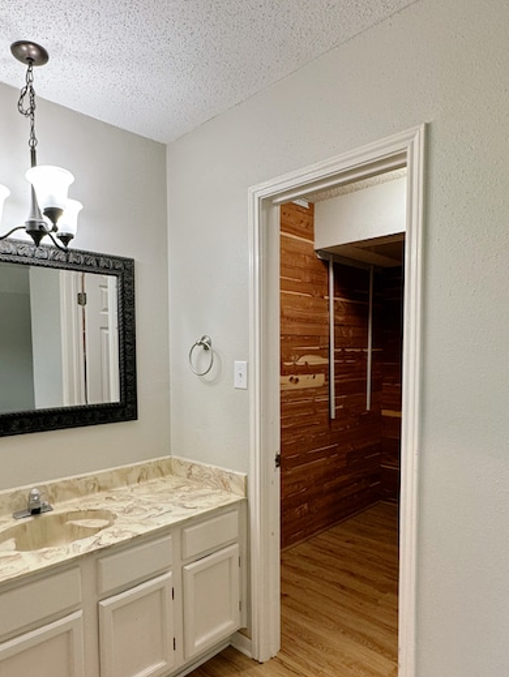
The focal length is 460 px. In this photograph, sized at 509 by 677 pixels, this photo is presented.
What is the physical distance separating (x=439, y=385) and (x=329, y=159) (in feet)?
3.01

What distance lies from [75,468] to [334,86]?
1.88 meters

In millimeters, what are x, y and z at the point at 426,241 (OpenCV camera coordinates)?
(536, -294, 1552)

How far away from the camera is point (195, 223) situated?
2.31 metres

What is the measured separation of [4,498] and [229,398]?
3.44 ft

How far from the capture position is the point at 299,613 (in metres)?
2.39

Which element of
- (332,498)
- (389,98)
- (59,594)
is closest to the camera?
(59,594)

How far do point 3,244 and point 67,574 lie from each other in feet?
4.23

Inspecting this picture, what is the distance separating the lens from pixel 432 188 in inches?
61.1

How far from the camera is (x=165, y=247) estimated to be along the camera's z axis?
2431 millimetres

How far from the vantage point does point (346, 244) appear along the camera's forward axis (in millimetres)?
3190

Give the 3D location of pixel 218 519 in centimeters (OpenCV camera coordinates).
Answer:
(-16, 80, 192)

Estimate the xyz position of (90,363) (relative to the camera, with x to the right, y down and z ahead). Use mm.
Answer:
(-768, 124, 2069)

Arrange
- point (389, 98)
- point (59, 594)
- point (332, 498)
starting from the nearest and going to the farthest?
point (59, 594), point (389, 98), point (332, 498)

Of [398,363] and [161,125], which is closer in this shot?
[161,125]

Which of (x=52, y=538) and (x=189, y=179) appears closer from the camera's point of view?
(x=52, y=538)

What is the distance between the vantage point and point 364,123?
5.66 feet

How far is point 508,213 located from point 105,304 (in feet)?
5.31

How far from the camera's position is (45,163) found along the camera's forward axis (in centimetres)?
199

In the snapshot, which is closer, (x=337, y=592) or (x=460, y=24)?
(x=460, y=24)

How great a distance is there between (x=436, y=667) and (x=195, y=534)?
37.8 inches

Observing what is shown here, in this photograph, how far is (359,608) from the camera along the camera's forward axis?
247 cm

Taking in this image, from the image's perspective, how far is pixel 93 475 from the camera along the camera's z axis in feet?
6.61
